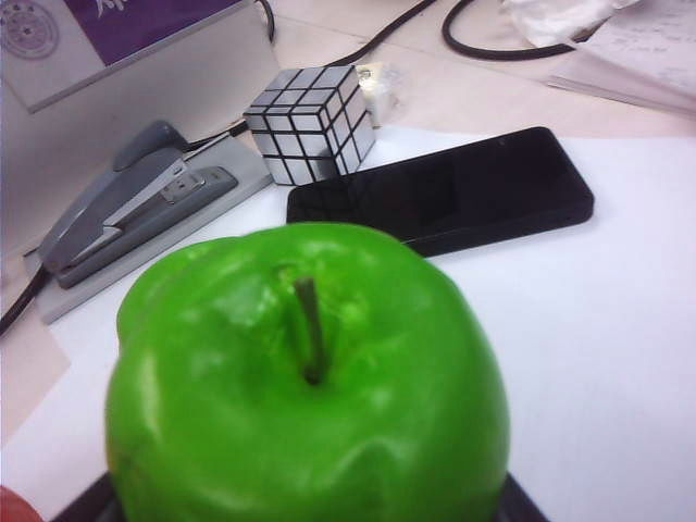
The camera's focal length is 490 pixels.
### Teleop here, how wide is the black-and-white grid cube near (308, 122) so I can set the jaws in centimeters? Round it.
About 8 cm, judging by the image.

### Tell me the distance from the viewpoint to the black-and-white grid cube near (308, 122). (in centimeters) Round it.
I'd estimate 30 cm.

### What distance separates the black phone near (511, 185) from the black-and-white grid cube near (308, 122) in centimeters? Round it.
I get 12 cm.

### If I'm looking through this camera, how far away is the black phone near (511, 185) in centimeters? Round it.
The black phone near (511, 185) sits about 27 cm away.

